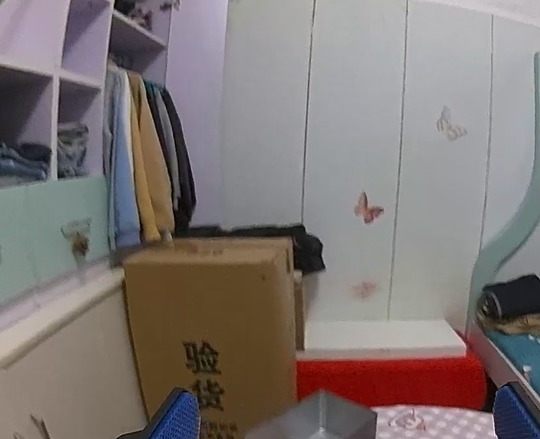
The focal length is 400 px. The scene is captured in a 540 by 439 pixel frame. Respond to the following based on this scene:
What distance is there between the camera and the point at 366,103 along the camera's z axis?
1.624 m

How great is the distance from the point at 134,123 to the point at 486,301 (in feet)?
4.948

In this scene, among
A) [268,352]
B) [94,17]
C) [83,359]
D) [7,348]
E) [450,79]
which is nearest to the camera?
[7,348]

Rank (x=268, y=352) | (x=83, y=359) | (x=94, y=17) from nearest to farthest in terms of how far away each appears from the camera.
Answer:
(x=83, y=359), (x=268, y=352), (x=94, y=17)

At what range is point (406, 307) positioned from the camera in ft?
5.581

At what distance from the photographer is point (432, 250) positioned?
1.656 metres

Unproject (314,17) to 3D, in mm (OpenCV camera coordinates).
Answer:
(157, -894, 1606)

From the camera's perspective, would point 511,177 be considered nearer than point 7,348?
No

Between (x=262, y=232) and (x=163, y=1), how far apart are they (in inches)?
44.63

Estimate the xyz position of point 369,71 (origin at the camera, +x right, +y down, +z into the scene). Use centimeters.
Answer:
(39.6, -64.1, 160.5)

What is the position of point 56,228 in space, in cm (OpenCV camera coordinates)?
(-55.5, 0.2, 94.3)

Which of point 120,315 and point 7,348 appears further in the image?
point 120,315

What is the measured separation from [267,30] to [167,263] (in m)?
1.140

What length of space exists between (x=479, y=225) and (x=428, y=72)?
2.356 feet

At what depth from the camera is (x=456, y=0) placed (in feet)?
4.972

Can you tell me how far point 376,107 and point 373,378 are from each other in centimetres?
110.0

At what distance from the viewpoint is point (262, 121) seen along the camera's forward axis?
1.686m

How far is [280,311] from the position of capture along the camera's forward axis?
3.369 feet

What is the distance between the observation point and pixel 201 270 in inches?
40.15

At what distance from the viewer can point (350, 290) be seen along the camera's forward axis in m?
1.725

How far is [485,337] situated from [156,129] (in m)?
1.519

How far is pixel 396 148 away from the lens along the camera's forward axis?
64.18 inches

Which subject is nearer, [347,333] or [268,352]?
[268,352]
